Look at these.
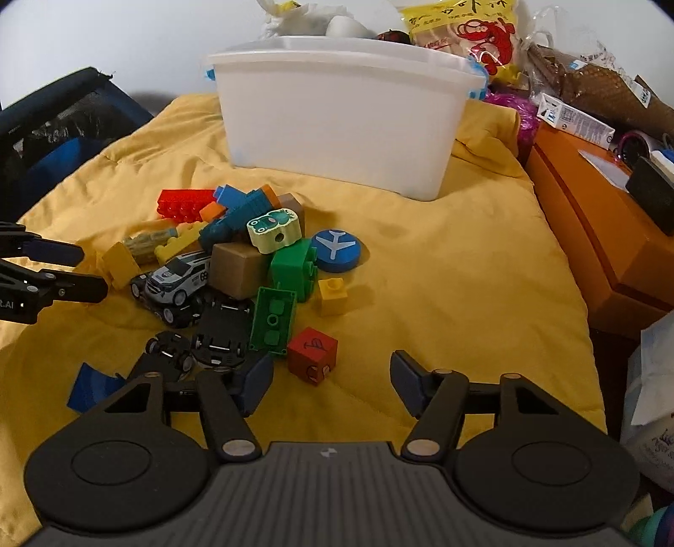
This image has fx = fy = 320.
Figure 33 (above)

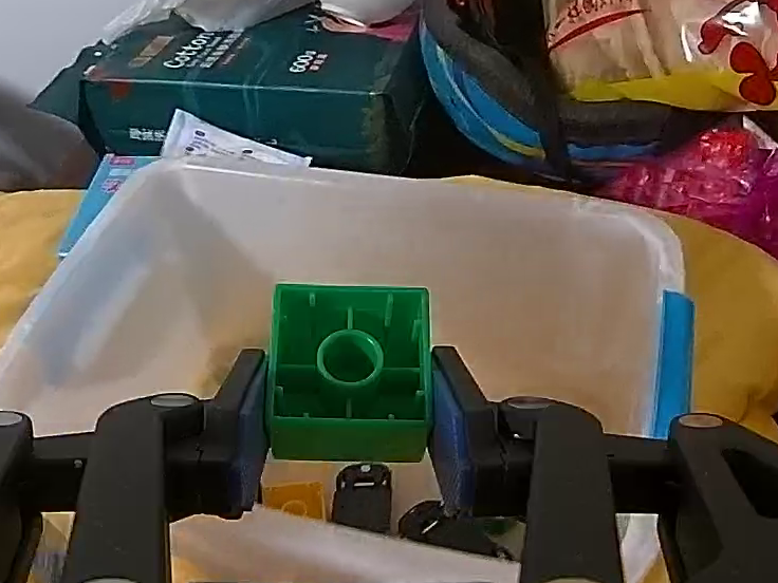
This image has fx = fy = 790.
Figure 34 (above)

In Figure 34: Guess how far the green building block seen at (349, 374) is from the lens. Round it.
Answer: The camera is separated from the green building block seen at (349, 374) by 0.13 meters.
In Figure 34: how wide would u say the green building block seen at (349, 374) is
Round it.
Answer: The real-world width of the green building block seen at (349, 374) is close to 0.03 meters.
